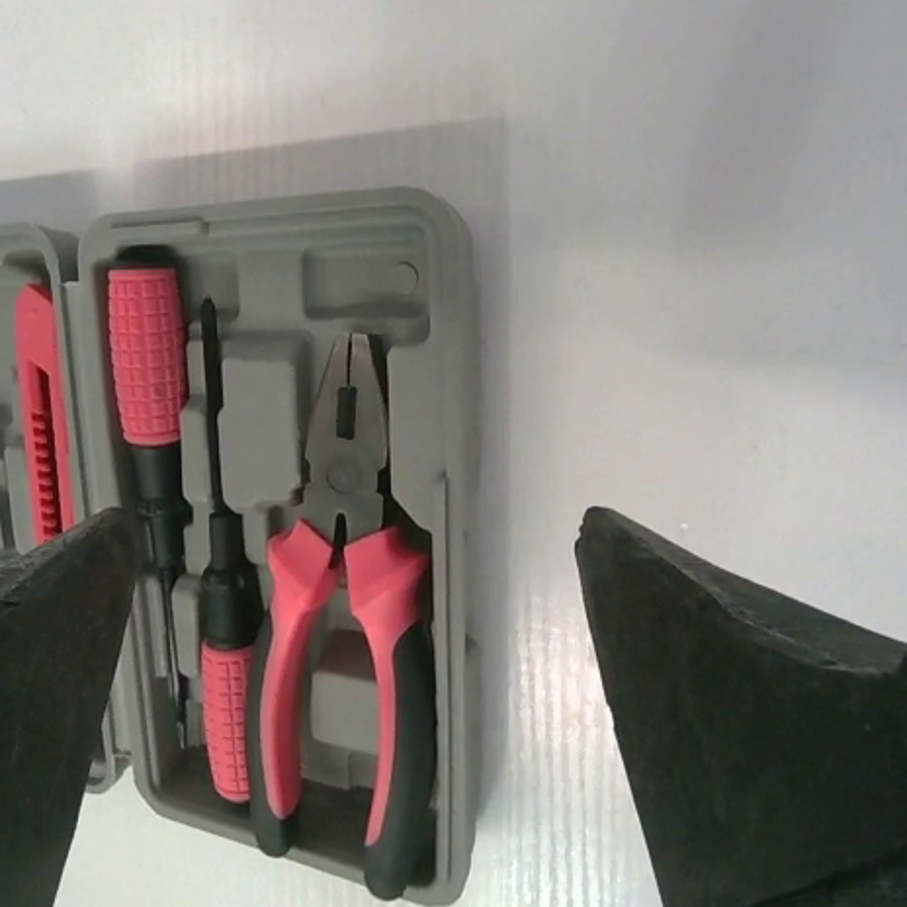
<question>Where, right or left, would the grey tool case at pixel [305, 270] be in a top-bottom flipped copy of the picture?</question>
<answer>left</answer>
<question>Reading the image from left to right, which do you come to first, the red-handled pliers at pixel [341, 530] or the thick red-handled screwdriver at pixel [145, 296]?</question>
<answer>the thick red-handled screwdriver</answer>
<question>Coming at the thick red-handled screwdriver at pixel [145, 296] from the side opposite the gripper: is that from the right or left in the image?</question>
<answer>left</answer>
